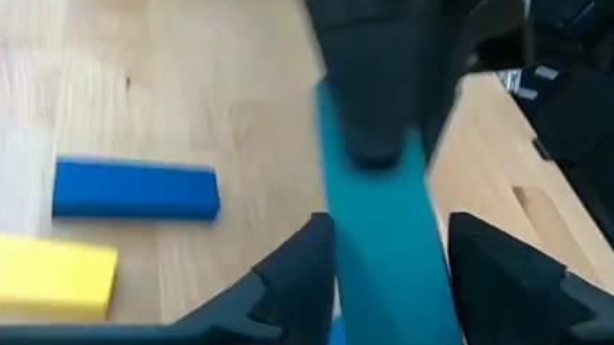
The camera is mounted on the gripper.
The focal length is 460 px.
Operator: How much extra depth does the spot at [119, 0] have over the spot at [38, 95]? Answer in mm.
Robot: Around 73 mm, I think.
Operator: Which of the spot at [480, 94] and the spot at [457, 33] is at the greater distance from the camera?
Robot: The spot at [480, 94], by depth.
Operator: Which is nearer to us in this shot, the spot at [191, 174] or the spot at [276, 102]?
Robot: Going with the spot at [191, 174].
